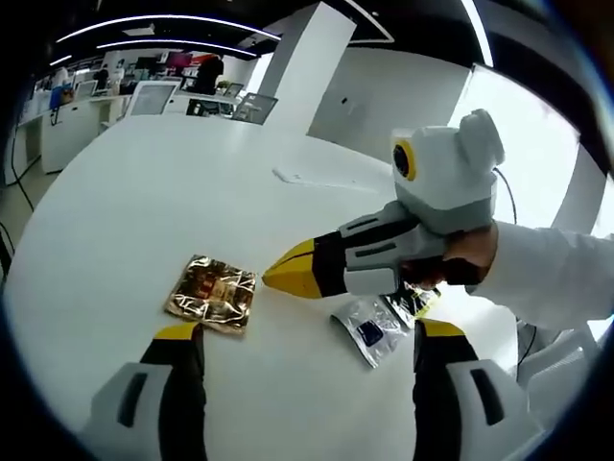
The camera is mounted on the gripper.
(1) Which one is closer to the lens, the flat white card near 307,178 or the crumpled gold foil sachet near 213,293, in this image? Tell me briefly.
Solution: The crumpled gold foil sachet, I think.
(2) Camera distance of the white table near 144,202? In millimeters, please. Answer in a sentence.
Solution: I'd say 179 mm.
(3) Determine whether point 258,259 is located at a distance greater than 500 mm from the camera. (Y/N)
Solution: N
